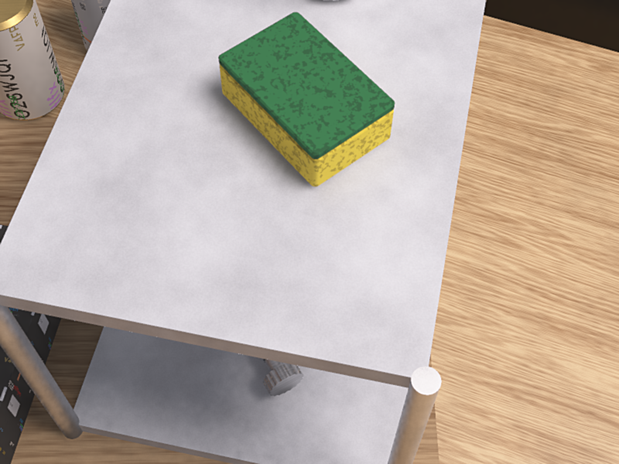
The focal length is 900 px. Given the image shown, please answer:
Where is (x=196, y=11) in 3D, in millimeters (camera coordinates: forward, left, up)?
(586, 73, 144)

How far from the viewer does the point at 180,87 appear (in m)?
0.553

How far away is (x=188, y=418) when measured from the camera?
0.666 metres

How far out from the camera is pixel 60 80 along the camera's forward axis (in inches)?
32.50

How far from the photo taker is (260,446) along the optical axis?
2.152ft

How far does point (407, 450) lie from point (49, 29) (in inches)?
22.68

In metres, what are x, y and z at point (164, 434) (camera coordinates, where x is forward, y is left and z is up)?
(0.660, 0.107, -0.149)

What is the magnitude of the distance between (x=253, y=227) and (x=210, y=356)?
0.219 meters

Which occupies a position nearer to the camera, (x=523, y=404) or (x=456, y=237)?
(x=523, y=404)

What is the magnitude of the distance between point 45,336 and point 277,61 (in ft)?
1.018

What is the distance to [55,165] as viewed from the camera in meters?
0.523

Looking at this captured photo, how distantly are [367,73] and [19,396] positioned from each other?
346mm

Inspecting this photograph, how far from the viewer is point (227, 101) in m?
0.548

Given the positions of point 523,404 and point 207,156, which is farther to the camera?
point 523,404

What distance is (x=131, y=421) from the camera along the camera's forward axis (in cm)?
66.5

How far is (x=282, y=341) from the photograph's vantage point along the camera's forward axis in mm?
467

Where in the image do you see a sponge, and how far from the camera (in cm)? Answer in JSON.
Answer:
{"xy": [306, 97], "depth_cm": 50.6}
